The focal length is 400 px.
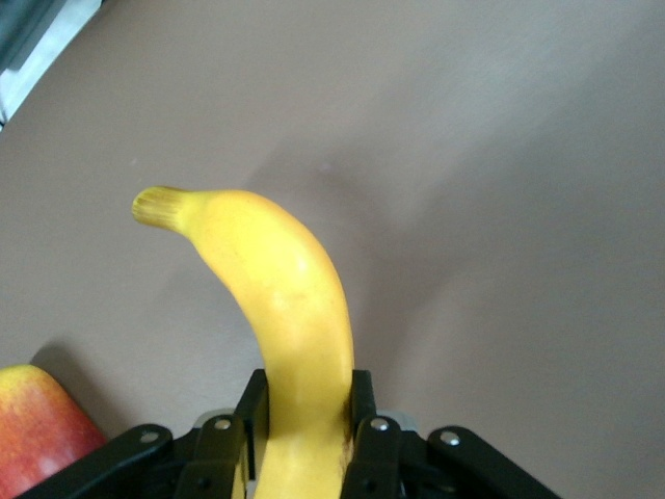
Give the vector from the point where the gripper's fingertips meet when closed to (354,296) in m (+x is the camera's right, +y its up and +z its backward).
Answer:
(0.022, 0.035, -0.090)

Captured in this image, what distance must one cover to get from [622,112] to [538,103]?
0.049m

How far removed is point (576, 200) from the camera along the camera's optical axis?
24.0cm

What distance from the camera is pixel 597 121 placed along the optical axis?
23.8 cm

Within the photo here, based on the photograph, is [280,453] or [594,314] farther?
[594,314]

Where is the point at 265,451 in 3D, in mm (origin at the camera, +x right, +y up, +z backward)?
(-27, -74, -151)

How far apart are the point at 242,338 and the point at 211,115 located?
0.478 feet

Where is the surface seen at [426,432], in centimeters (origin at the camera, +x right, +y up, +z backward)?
(5.7, -11.3, -25.2)

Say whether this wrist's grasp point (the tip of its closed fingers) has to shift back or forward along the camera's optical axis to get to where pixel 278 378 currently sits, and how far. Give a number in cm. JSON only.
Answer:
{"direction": "back", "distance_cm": 2.1}

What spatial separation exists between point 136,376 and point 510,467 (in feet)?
0.814

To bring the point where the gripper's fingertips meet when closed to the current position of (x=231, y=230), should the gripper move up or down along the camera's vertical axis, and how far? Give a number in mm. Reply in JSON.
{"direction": "up", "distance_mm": 71}

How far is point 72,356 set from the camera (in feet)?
0.896

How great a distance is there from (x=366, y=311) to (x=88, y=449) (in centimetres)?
18.8

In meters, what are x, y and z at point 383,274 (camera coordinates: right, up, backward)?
(0.030, -0.013, -0.252)

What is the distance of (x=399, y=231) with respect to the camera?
0.822 feet

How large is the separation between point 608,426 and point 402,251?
0.164 metres

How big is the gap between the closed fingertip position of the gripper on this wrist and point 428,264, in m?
0.122

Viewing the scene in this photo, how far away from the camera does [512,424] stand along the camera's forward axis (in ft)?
0.811

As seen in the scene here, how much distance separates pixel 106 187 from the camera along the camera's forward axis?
0.268 metres

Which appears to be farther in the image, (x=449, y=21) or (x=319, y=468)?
(x=449, y=21)

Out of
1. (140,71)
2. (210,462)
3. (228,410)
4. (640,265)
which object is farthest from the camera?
(140,71)

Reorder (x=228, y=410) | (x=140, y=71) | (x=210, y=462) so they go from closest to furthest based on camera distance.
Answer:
(x=210, y=462), (x=228, y=410), (x=140, y=71)

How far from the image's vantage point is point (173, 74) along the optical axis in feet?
0.859

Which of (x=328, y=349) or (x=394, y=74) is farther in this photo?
(x=394, y=74)

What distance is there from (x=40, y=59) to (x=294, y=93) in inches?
6.95

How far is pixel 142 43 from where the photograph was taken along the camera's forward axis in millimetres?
263

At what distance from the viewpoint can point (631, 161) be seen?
0.237 metres
